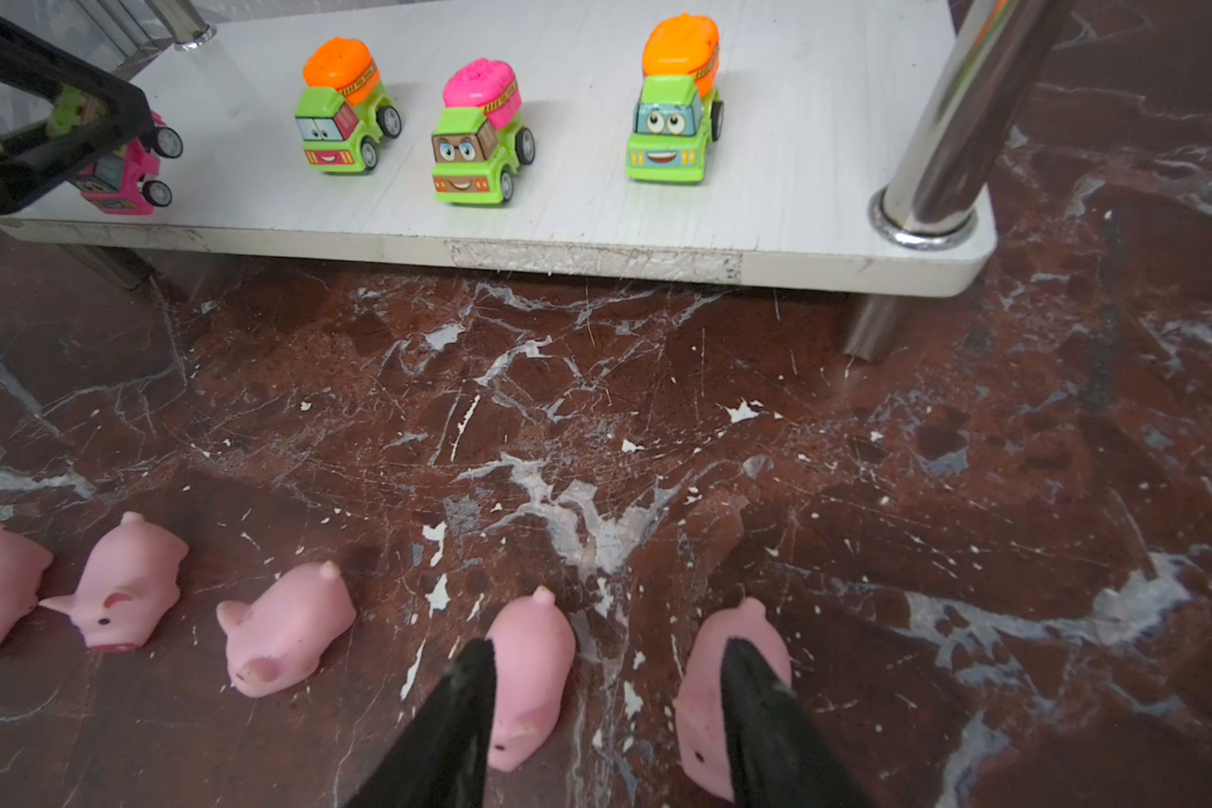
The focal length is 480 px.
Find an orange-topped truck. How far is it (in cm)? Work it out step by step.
Pixel: (345, 111)
Opposite edges: (298, 128), (385, 88)
Size in the image = √((385 - 298)² + (128 - 88)²) = 96 px
True size ≈ 4.3 cm
Depth = focal length · true size / size in the image = 480 · 4.3 / 96 = 21.5 cm
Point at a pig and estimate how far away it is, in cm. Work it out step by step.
Pixel: (124, 595)
Opposite edges: (90, 553), (161, 617)
Size in the image = √((161 - 90)² + (617 - 553)²) = 96 px
True size ≈ 3.8 cm
Depth = focal length · true size / size in the image = 480 · 3.8 / 96 = 19.0 cm
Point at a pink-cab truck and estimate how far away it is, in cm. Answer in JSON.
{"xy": [120, 184], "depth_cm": 21.2}
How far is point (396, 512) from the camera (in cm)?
21.0
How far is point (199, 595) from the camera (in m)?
0.207
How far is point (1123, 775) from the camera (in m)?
0.132
